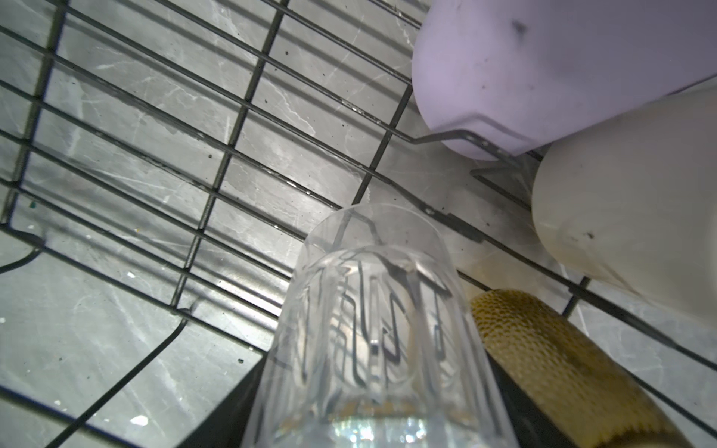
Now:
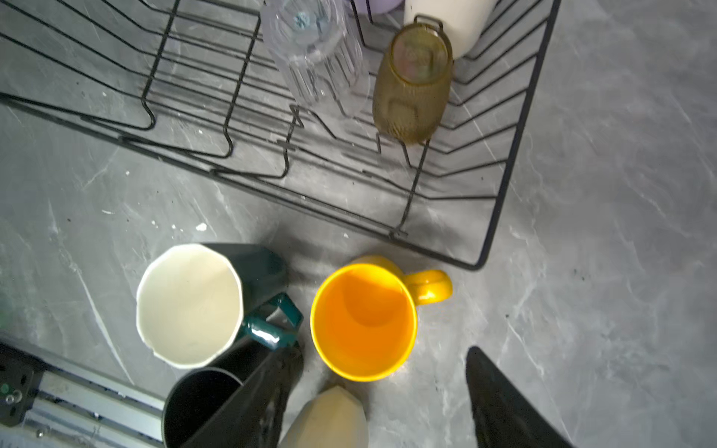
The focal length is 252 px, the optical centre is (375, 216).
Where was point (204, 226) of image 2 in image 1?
[144, 420]
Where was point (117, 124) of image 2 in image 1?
out of view
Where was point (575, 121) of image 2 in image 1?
out of view
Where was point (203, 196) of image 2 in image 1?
[141, 375]
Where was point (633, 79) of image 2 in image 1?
out of view
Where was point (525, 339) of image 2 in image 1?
out of view
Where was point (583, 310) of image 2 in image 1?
out of view
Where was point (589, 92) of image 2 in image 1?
out of view
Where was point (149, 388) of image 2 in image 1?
out of view
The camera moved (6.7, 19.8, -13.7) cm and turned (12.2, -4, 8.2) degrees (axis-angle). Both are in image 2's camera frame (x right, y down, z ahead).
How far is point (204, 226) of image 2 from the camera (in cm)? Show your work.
Same point in image 1: (144, 420)
Lens distortion: small, but non-square pixels can throw off triangulation
Depth by eye: about 30.4 cm
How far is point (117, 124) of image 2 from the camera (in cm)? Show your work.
Same point in image 1: out of view, so can't triangulate
Depth by eye: about 32.0 cm
